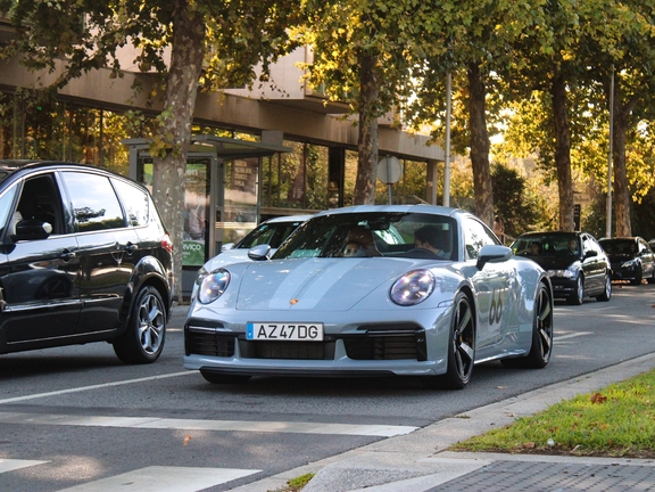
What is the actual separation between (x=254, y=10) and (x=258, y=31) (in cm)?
49

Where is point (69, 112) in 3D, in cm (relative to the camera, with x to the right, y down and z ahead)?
(-598, -310, 3090)

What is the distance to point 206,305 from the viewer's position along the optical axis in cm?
952

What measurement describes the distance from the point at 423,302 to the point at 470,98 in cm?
2911

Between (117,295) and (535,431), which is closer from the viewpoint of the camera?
(535,431)

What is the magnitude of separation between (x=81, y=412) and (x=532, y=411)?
283 centimetres

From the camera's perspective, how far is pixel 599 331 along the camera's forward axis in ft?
57.2

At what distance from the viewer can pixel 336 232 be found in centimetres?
1049

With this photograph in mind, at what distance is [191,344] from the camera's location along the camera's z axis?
31.2 ft

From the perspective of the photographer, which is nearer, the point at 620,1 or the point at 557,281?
the point at 557,281

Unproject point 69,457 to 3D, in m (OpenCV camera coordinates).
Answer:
(-1.29, 1.06, 6.67)

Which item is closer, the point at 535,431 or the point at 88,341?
the point at 535,431

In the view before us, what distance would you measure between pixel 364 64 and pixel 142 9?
6851 millimetres

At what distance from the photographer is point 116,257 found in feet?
37.6

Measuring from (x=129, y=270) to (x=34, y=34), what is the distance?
14.3m

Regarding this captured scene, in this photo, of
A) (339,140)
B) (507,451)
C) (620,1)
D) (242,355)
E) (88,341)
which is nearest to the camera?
(507,451)

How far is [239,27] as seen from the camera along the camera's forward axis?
24.8 m

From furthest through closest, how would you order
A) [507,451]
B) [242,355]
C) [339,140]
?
[339,140], [242,355], [507,451]

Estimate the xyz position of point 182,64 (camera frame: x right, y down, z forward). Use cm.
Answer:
(-257, -322, 2365)

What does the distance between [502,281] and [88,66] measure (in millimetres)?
17332

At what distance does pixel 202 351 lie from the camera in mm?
9455

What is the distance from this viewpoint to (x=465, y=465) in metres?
5.99

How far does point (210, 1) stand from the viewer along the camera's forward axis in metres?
23.3
